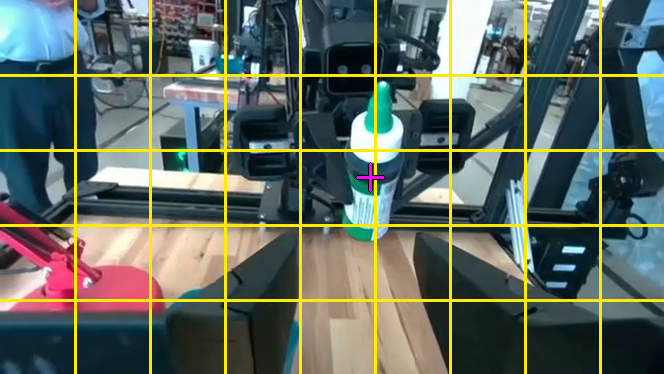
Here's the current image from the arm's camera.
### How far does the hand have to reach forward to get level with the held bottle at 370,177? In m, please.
The held bottle at 370,177 is 0.07m ahead.

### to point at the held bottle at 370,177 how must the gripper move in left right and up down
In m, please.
Slide 0.01m right and 0.00m up.

